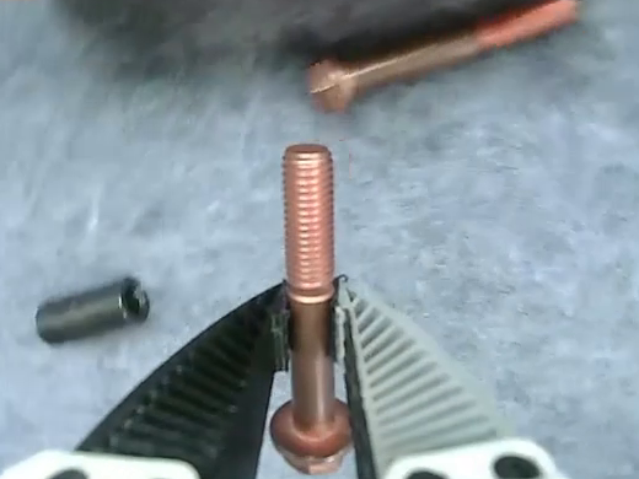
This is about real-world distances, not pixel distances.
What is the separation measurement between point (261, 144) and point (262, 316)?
2.86 inches

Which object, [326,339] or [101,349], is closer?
[326,339]

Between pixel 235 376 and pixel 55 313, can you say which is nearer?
pixel 235 376

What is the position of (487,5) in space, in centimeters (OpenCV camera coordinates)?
(4.8, -6.7, 15.6)

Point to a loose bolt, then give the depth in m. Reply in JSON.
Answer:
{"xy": [442, 44], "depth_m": 0.160}

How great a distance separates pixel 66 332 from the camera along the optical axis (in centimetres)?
19.3

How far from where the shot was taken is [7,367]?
0.22 meters

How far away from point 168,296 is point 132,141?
0.190ft

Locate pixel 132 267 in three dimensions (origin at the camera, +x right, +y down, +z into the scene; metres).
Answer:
(-0.066, 0.010, 0.198)

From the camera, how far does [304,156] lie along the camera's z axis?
0.377 feet

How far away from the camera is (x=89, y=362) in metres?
0.22

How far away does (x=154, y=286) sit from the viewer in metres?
0.20

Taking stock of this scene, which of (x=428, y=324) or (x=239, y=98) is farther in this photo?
(x=428, y=324)

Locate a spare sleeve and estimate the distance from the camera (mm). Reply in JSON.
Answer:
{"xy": [92, 308], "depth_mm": 191}

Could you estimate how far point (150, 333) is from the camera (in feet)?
0.69

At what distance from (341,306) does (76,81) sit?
0.11m

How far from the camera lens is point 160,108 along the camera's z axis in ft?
0.56

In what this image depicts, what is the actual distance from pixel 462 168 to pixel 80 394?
6.73 inches

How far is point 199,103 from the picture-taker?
17.1cm
